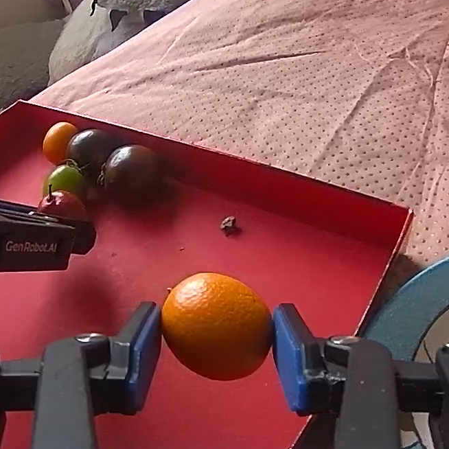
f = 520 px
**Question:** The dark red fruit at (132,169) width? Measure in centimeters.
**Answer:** Close to 3.8 cm.

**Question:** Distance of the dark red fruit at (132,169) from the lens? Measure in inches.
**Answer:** It's 12.8 in away.

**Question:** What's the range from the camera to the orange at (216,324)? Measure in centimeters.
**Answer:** It's 12.8 cm away.

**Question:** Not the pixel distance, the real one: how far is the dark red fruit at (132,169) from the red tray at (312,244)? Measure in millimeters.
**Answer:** Estimated: 122 mm.

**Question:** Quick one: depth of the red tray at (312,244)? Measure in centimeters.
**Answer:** Its depth is about 29.3 cm.

